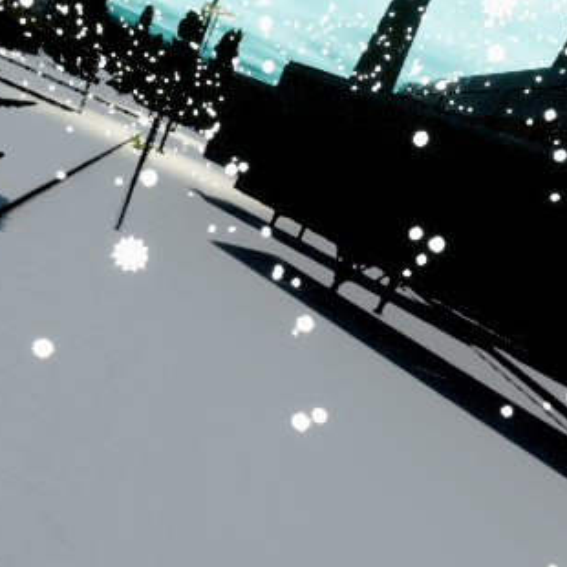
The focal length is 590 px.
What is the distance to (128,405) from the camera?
4.97m

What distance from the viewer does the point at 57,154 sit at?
14.2 meters

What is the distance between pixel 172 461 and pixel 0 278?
307 centimetres

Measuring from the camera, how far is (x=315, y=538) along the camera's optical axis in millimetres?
4468

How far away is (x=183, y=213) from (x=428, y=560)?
41.0ft

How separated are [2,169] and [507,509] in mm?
9505

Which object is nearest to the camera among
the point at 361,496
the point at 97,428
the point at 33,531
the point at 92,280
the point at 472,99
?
the point at 33,531

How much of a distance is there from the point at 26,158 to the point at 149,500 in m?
10.2

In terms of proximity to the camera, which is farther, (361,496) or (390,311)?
(390,311)

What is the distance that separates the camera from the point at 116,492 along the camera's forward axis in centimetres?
381

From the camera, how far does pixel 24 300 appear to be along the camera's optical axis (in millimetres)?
5819

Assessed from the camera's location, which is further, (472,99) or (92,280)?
(472,99)

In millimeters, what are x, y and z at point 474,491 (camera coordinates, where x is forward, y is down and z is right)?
(6916, 2442, 2191)

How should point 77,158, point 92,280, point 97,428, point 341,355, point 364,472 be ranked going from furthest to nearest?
1. point 77,158
2. point 341,355
3. point 92,280
4. point 364,472
5. point 97,428

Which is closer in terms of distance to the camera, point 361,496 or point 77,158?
point 361,496

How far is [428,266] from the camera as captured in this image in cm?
1073

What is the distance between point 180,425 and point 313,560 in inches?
65.7

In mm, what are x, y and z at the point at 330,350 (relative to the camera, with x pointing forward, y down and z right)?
(9743, 1139, 730)

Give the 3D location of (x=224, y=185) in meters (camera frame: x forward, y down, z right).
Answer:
(27.87, -4.44, -2.89)

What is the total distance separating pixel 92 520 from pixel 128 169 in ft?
53.2

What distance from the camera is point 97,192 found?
1280 cm

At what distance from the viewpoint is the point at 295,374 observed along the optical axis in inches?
311

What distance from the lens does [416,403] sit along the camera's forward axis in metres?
9.14
